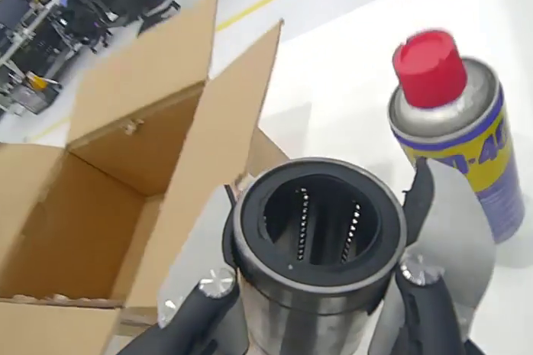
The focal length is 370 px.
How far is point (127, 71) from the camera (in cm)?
48.8
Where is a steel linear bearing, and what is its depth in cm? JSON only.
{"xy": [317, 291], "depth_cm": 9.2}
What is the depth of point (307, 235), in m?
0.133
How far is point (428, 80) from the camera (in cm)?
18.5
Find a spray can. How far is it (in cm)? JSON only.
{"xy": [457, 135], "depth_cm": 19.6}
